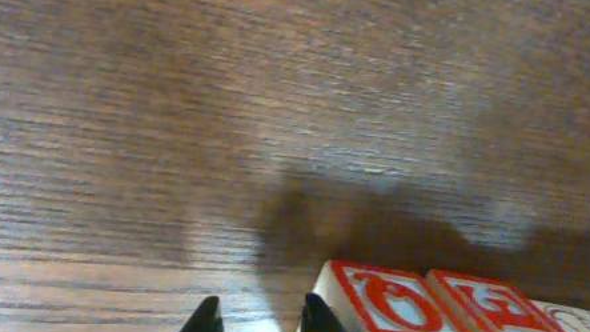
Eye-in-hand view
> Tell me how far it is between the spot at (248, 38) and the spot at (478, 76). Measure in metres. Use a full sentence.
The direct distance between the spot at (248, 38) and the spot at (478, 76) works out to 0.056 metres.
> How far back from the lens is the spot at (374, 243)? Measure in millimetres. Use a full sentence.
The spot at (374, 243) sits 115 millimetres from the camera.
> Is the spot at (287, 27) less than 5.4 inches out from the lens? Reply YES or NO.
YES
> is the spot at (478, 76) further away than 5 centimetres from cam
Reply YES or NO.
YES
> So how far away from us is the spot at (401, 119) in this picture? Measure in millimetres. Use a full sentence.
From where the picture was taken, the spot at (401, 119) is about 104 millimetres away.
